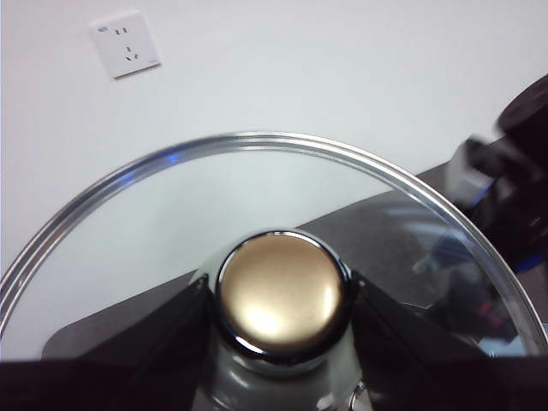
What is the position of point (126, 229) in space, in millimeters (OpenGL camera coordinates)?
(-318, -48, -804)

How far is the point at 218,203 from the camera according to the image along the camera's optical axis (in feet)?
2.667

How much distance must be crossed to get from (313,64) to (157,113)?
322mm

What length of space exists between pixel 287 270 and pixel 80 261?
2.630ft

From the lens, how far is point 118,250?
0.808 metres

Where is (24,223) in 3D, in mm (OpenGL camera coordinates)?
(-468, -31, -715)

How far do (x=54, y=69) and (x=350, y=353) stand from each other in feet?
2.396

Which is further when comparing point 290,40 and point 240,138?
point 290,40

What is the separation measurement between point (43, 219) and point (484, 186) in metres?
0.732

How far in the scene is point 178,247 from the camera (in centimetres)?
82.1

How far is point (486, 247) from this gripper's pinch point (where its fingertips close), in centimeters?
10.7

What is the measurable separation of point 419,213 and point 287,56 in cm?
63.9

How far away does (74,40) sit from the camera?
65.6 cm

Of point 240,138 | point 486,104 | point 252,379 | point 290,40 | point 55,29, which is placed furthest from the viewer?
point 486,104

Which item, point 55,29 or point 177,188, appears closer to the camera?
point 55,29

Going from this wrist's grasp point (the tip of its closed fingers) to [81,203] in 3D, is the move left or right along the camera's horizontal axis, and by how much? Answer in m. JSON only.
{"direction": "left", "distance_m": 0.084}

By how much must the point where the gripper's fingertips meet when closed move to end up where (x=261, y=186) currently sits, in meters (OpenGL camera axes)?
(-0.039, 0.068, -0.680)

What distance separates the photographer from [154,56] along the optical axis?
0.697 m

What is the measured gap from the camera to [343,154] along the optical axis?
0.186 m

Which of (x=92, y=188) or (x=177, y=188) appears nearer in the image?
(x=92, y=188)

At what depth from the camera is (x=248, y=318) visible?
10.4 centimetres

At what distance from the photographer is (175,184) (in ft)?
2.642

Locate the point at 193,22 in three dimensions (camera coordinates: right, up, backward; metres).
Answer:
(-0.156, 0.328, -0.698)

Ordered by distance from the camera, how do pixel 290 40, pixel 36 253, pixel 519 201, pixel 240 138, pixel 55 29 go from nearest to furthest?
pixel 36 253 → pixel 240 138 → pixel 519 201 → pixel 55 29 → pixel 290 40

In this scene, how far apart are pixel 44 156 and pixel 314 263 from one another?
0.733 metres

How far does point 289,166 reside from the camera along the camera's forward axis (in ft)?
2.681

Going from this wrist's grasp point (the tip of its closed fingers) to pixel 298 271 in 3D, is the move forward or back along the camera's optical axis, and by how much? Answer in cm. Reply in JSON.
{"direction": "back", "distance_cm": 2.3}
